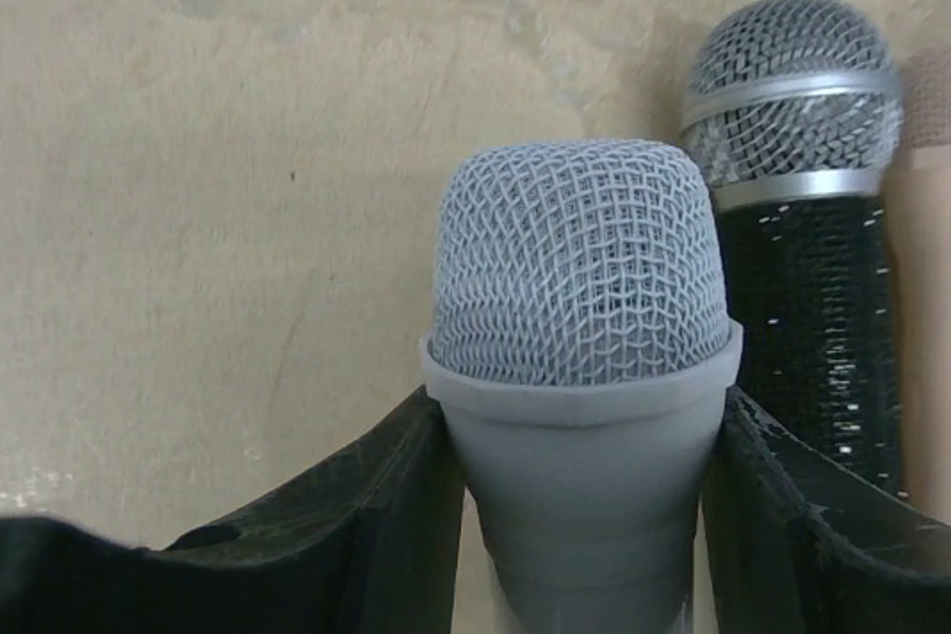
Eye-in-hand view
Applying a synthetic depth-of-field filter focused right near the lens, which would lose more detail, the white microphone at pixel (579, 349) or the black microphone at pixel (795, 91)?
the black microphone

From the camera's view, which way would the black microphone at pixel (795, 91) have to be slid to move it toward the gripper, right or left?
left

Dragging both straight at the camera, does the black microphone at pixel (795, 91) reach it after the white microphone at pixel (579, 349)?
yes

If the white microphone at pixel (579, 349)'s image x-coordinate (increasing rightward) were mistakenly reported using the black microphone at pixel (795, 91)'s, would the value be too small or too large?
too large

